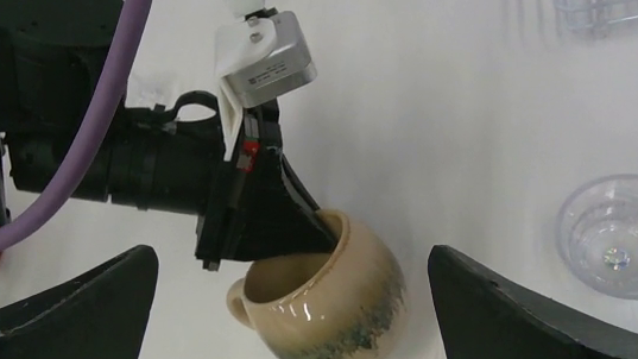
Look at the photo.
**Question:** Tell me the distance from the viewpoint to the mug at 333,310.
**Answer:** 25.9 centimeters

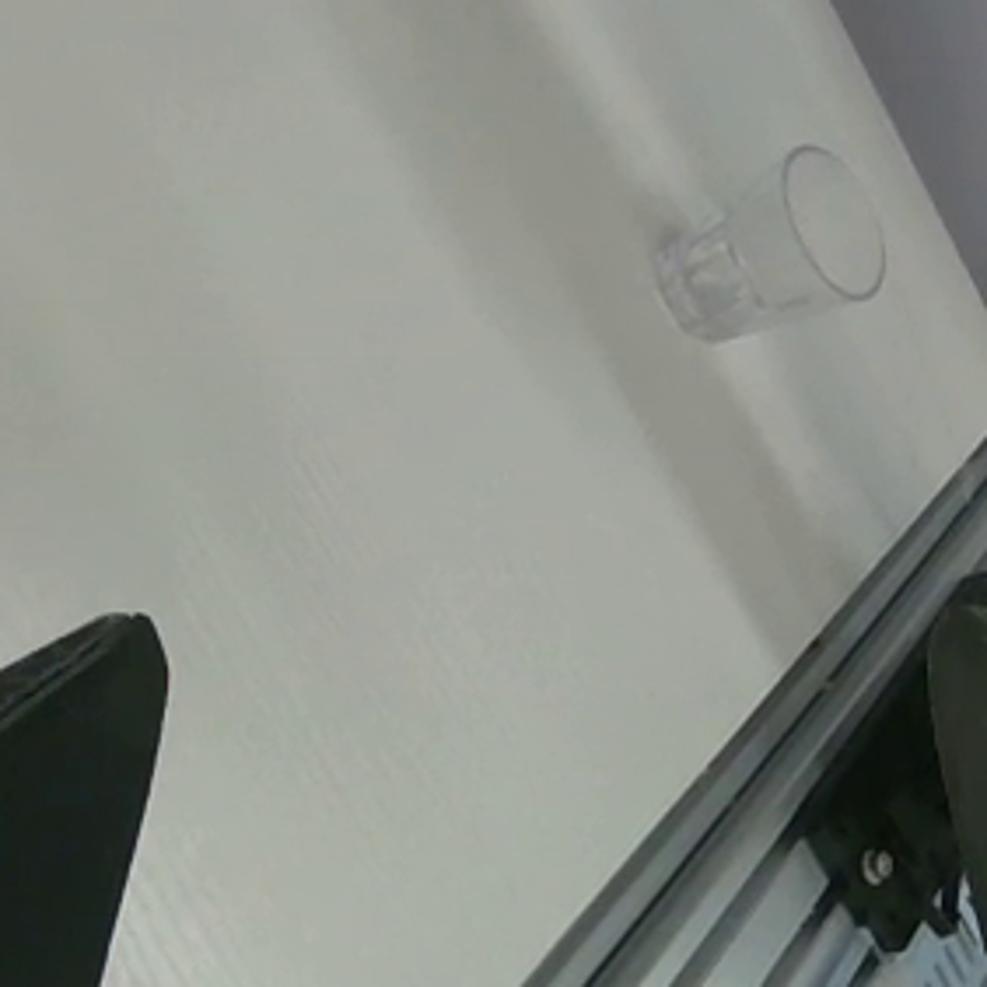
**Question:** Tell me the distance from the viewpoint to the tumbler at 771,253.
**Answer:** 51.7 centimeters

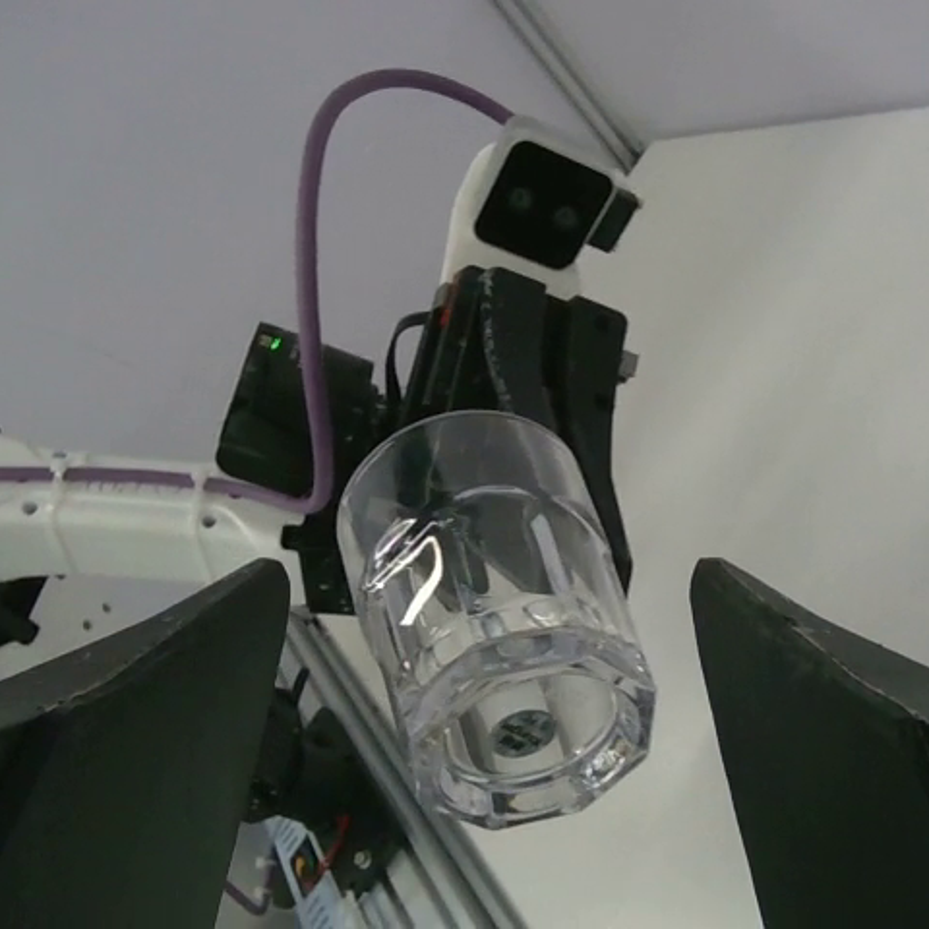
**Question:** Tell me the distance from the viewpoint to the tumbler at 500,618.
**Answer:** 14.2 centimeters

